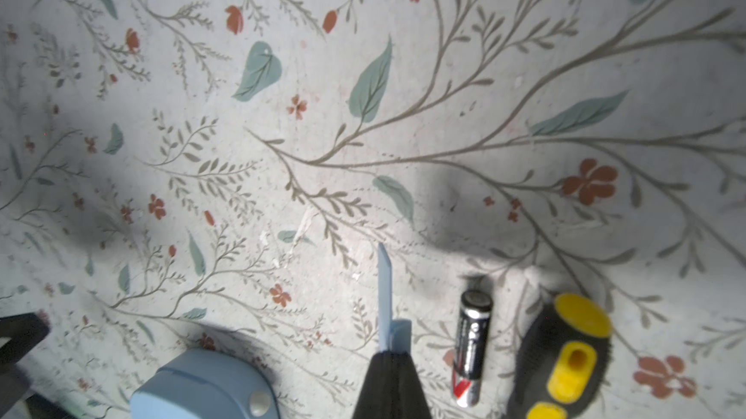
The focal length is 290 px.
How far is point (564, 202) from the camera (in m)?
0.109
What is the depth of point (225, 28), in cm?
14.3
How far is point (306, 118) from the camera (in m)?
0.139
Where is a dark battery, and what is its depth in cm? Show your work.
Pixel: (474, 304)
Opposite edges: (463, 406), (477, 291)
Apparent span = √((477 - 463)² + (406 - 291)²) = 116 px
Physical span ≈ 5.1 cm
Distance = focal length · physical span / apparent span = 290 · 5.1 / 116 = 12.8 cm
